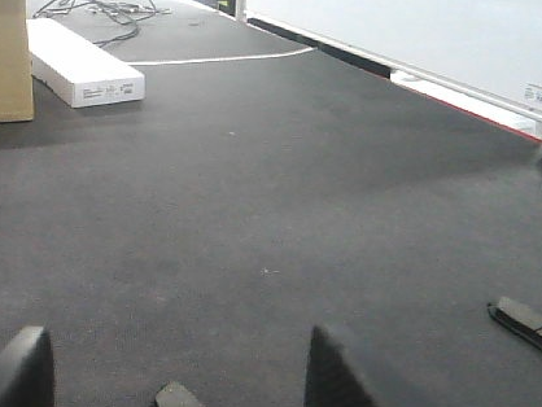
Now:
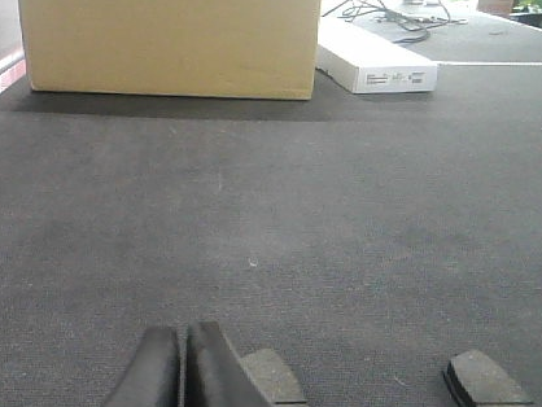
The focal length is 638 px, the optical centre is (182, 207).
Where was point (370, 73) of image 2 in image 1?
[85, 88]
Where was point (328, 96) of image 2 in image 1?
[50, 112]
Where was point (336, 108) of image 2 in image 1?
[58, 127]
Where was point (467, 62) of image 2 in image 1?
[172, 61]
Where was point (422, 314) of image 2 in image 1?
[135, 351]
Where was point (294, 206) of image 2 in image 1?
[23, 254]
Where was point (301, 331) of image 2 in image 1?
hidden
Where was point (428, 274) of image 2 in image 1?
[140, 307]
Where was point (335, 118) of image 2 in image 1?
[57, 141]
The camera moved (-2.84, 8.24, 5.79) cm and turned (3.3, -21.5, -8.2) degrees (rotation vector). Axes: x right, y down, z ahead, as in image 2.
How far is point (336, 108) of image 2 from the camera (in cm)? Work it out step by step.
Same point in image 1: (58, 127)
Lens distortion: small
With the camera's turn undone = (58, 127) rotated by (-3.3, 21.5, 8.2) degrees = (310, 165)
Parallax in y = 165 − 108 = 57 px
Pixels from centre = 165 − 207 = -42 px
Depth = (focal length × move down − pixels from centre × move ahead) / parallax = (638 × 8.24 − (-42) × 5.79) / 57 = (5257.12 − (-243.18)) / 57 = 5500.3 / 57 = 96.5 cm
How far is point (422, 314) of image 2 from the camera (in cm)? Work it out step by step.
Same point in image 1: (135, 351)
Lens distortion: small
With the camera's turn undone = (135, 351) rotated by (-3.3, 21.5, 8.2) degrees = (356, 406)
Parallax in y = 406 − 314 = 92 px
Pixels from centre = 406 − 207 = 199 px
Depth = (focal length × move down − pixels from centre × move ahead) / parallax = (638 × 8.24 − 199 × 5.79) / 92 = (5257.12 − 1152.21) / 92 = 4104.91 / 92 = 44.6 cm
